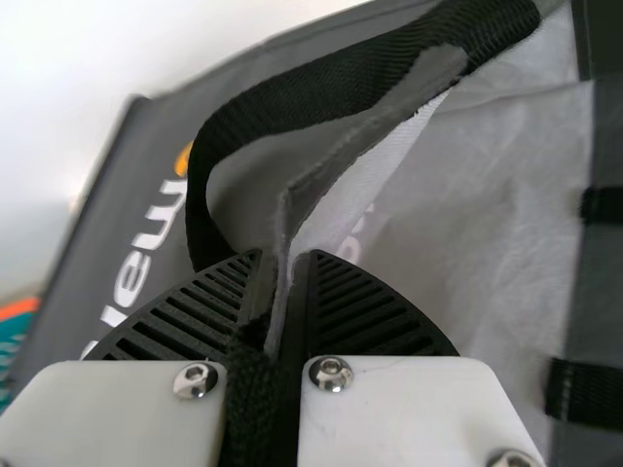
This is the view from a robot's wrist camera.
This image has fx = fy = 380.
- please estimate depth for the point at (29, 44)
In inches, please.
- 13.0 inches
- Compared with the point at (174, 17), is the point at (64, 144) closer to the camera? Answer yes or no.
- no
- What's the length of the vector from the point at (174, 17) to the point at (135, 79), in inches?
- 3.2 inches
- farther from camera: the point at (73, 167) than the point at (135, 79)? Answer yes or no.
- yes
- Check which of the point at (80, 149) and the point at (6, 239) is farther from the camera.
- the point at (6, 239)
- How far is it from the point at (6, 239) over to the point at (64, 144), in inches?
- 9.0 inches
- Taking depth into account, what's the distance between the point at (29, 44) and the point at (80, 149), in inches?
- 5.5 inches
